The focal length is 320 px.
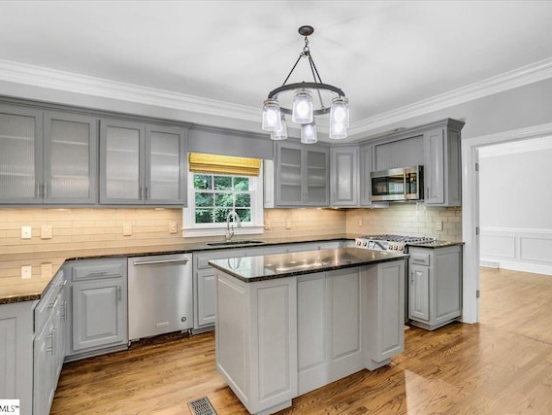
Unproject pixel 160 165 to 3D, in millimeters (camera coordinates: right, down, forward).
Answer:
(-1256, -454, 3530)

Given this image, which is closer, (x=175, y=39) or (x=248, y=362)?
(x=248, y=362)

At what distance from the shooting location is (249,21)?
236 cm

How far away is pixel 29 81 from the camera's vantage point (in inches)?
123

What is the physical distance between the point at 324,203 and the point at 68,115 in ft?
10.8

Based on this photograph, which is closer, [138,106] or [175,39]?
[175,39]

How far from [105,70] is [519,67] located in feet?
13.2

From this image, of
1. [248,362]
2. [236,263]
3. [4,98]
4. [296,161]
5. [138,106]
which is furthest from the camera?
[296,161]

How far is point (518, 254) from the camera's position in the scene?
6433mm

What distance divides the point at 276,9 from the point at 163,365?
2.93 meters

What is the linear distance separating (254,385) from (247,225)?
260cm

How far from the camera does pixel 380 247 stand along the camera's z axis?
3.85 m

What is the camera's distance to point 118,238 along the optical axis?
11.6 feet

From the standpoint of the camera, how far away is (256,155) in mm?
4264

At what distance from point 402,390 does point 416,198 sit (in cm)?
226

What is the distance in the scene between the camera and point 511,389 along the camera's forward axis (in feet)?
7.58

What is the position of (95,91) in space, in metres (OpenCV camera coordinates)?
(-1.88, -1.20, 3.39)

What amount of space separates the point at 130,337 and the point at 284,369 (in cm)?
176

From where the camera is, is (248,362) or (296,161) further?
(296,161)

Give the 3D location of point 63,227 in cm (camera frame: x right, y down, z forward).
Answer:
(-213, 20, 328)

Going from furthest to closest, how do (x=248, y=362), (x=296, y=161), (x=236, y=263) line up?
(x=296, y=161) > (x=236, y=263) > (x=248, y=362)

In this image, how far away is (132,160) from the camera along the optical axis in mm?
3371

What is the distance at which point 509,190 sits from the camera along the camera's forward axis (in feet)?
21.8
